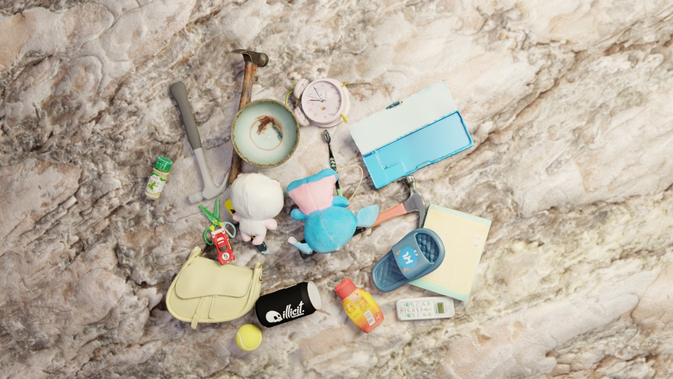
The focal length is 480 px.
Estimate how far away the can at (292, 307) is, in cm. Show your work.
Opposite edges: (256, 314), (319, 293)
Actual size across the line of sight ≈ 16.3 cm
Apparent size = √((319 - 256)² + (314 - 293)²) = 66 px
Distance from the camera = focal length · actual size / apparent size = 480 · 16.3 / 66 = 118.5 cm
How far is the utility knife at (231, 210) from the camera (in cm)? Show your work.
Opposite edges: (225, 201), (267, 254)
Actual size across the line of sight ≈ 17.1 cm
Apparent size = √((267 - 225)² + (254 - 201)²) = 68 px
Distance from the camera = focal length · actual size / apparent size = 480 · 17.1 / 68 = 120.7 cm
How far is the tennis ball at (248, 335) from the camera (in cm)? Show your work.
Opposite edges: (248, 323), (248, 351)
Actual size across the line of sight ≈ 6.9 cm
Apparent size = 351 - 323 = 28 px
Distance from the camera = focal length · actual size / apparent size = 480 · 6.9 / 28 = 118.3 cm
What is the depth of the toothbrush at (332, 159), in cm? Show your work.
Opposite edges: (325, 130), (340, 195)
Actual size across the line of sight ≈ 16.3 cm
Apparent size = √((340 - 325)² + (195 - 130)²) = 67 px
Distance from the camera = focal length · actual size / apparent size = 480 · 16.3 / 67 = 116.8 cm
